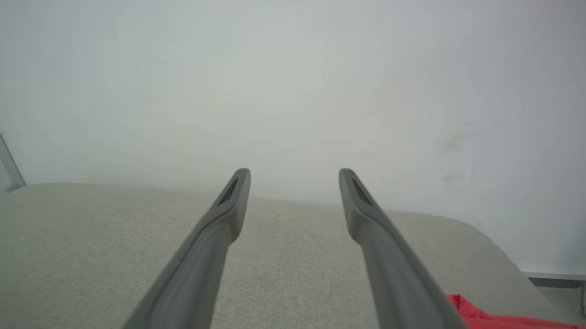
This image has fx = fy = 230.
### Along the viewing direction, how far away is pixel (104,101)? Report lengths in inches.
24.1 in.

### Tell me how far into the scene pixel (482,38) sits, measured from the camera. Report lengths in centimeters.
44.7 cm.

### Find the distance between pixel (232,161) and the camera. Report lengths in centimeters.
62.8 cm.

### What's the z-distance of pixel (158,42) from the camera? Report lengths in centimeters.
53.5 cm.

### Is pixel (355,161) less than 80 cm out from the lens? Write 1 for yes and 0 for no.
1

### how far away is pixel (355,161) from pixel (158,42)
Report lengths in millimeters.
574 mm.

